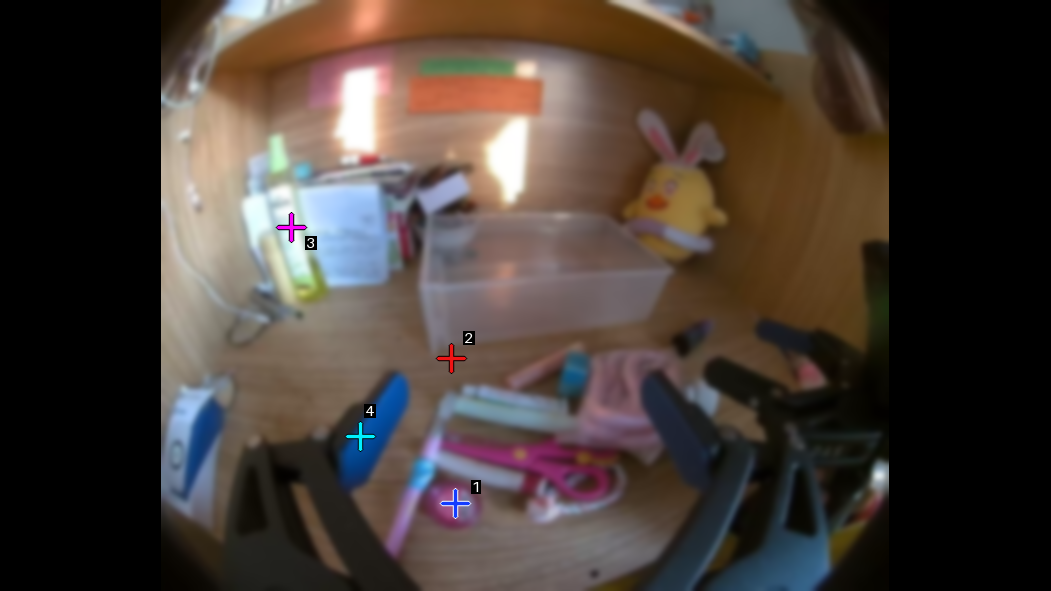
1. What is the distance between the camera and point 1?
5.4 inches
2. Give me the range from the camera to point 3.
8.8 inches
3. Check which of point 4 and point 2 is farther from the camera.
point 2
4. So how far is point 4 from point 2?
7.4 inches
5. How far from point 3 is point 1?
12.2 inches
